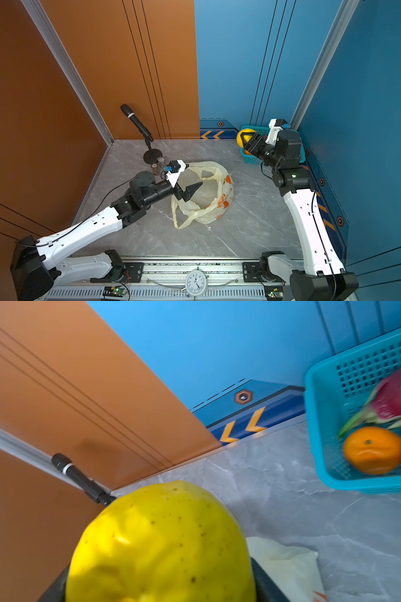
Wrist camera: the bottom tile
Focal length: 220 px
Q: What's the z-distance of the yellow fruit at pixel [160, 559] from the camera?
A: ~6.3 cm
